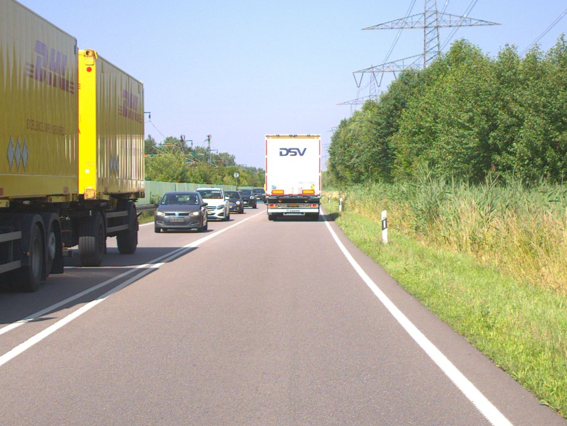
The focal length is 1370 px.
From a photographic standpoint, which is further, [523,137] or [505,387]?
[523,137]

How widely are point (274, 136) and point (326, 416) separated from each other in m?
52.9

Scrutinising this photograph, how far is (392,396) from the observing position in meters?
10.0

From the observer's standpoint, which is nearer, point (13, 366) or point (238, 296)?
point (13, 366)

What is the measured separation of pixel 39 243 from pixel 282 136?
4274 centimetres

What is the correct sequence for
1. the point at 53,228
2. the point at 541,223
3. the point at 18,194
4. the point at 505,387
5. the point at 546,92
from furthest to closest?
the point at 546,92 > the point at 541,223 > the point at 53,228 > the point at 18,194 > the point at 505,387

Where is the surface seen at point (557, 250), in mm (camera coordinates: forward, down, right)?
(20803, 570, 4170)

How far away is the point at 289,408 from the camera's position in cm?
950

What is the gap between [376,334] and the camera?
46.8 feet

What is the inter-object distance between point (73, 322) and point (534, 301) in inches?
222

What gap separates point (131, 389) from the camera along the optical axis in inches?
412

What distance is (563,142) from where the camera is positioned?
47083mm

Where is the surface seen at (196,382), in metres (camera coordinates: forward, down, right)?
(10.73, 1.31, -0.68)

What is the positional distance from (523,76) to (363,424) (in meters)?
40.0

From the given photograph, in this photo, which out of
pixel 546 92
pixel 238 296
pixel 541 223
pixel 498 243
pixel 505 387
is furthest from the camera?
pixel 546 92

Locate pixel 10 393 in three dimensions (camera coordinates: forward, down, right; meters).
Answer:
(10.20, 1.32, -2.02)

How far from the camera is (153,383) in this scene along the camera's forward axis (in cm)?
1076

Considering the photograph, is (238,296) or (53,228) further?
(53,228)

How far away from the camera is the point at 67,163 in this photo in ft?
69.5

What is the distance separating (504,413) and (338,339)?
15.1 feet

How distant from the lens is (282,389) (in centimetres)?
1047

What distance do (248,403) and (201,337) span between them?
14.6ft

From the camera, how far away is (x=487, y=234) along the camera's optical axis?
2923cm
